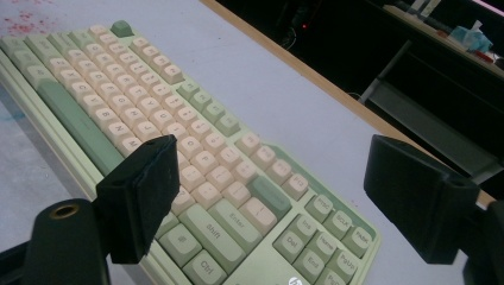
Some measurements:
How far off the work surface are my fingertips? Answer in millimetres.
118 millimeters
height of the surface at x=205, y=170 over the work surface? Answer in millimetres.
30 millimeters
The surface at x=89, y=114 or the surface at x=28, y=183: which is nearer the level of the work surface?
The surface at x=28, y=183
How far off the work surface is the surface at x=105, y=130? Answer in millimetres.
26 millimeters
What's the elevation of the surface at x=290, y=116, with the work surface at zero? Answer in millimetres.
0 millimeters
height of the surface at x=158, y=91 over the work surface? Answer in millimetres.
34 millimeters
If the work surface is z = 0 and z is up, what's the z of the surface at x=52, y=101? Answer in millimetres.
27 millimeters
